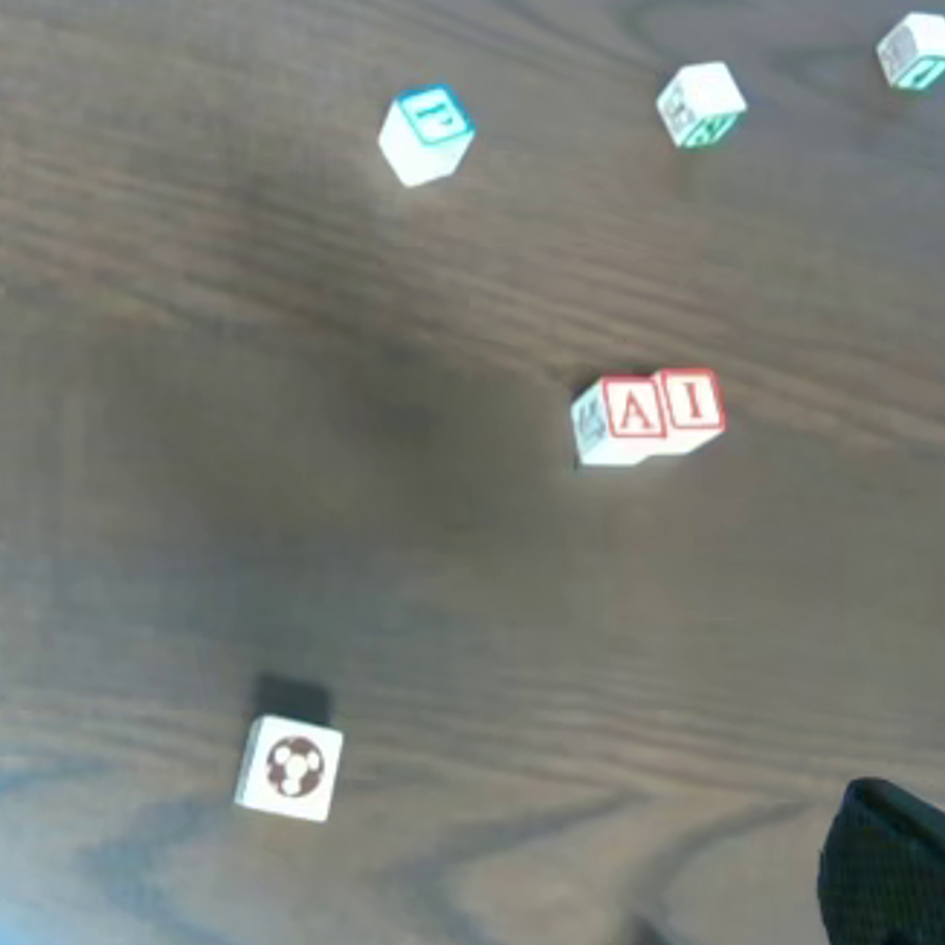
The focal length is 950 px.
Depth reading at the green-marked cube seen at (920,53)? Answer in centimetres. 55.5 cm from the camera.
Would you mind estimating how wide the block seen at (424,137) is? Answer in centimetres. About 4.3 cm across.
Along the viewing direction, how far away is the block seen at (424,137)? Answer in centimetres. Roughly 43.1 cm.
